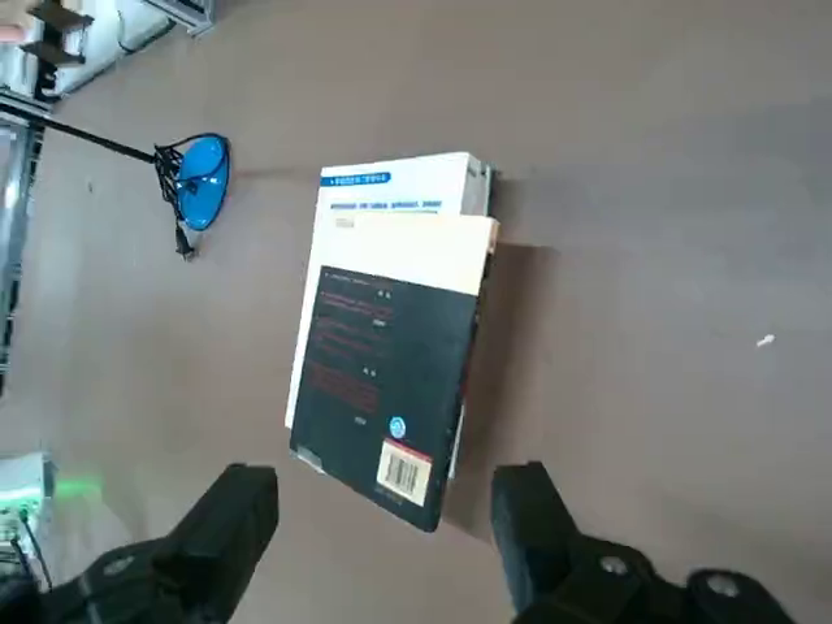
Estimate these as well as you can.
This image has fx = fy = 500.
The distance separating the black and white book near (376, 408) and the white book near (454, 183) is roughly 7 in.
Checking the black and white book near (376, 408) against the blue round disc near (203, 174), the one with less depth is the black and white book.
